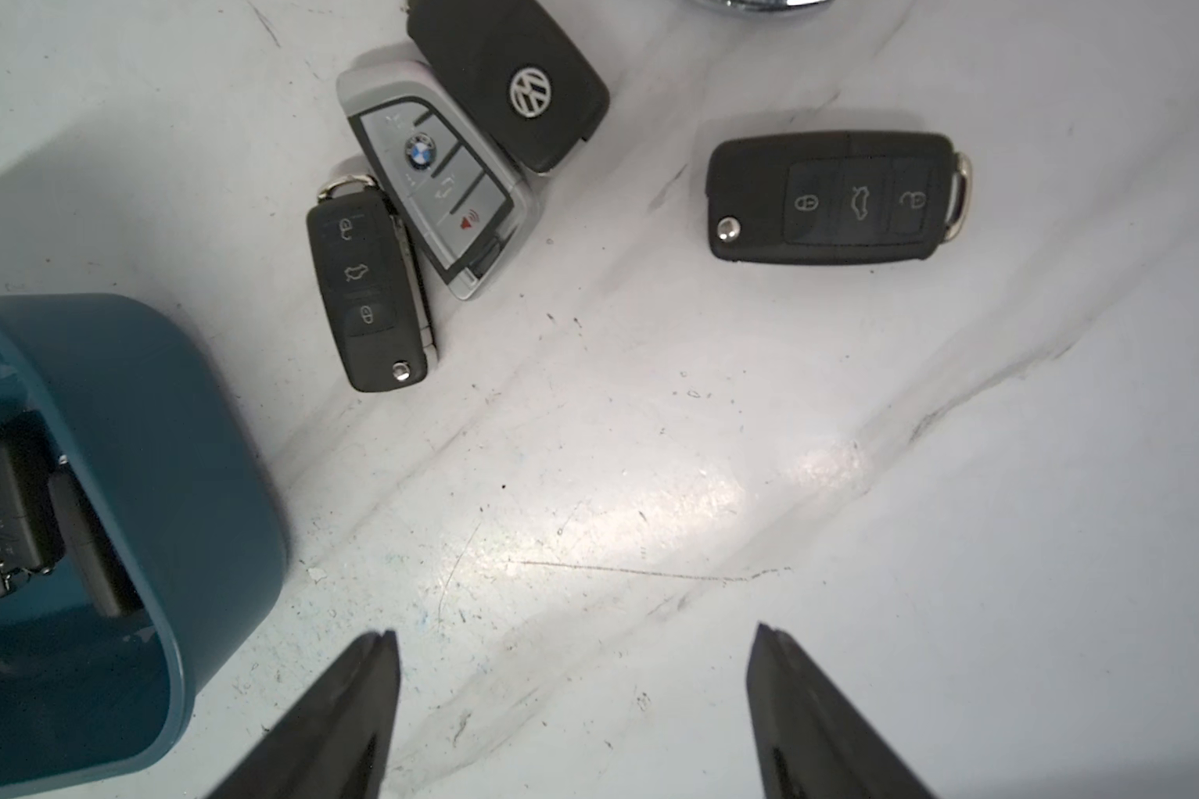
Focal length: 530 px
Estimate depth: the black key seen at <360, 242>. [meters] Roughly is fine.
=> 0.17 m
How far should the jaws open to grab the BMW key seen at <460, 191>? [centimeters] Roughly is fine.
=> 4 cm
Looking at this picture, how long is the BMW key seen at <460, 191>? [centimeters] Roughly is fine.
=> 7 cm
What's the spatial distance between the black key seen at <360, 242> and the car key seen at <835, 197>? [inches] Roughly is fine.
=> 6 in
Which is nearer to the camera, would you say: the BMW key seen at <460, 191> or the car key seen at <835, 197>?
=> the car key
